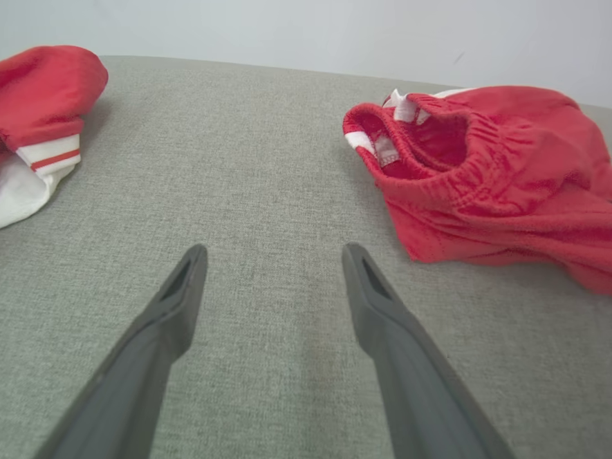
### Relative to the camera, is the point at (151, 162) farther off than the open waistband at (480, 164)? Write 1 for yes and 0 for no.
1

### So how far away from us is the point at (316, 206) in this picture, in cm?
20.6 centimetres

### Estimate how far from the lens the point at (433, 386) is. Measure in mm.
65 millimetres

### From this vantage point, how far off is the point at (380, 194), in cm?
22.0 centimetres

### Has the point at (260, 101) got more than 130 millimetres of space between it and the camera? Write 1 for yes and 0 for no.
1

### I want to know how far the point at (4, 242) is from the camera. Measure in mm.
163 millimetres

